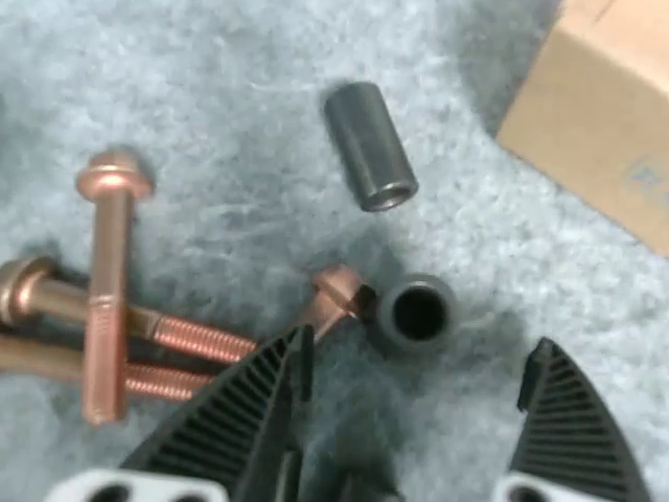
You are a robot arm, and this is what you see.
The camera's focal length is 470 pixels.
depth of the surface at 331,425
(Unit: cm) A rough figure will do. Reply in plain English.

Somewhere near 12 cm.

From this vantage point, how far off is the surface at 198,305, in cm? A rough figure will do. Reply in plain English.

Somewhere near 13 cm.

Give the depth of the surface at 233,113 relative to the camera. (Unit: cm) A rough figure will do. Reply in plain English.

About 15 cm.

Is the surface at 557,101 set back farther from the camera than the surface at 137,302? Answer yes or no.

No

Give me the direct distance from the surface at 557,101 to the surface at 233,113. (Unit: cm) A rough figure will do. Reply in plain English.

That's roughly 9 cm.

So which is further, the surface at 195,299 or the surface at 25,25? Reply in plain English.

Looks like the surface at 25,25.

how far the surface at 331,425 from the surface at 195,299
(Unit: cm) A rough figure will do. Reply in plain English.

It's about 5 cm.

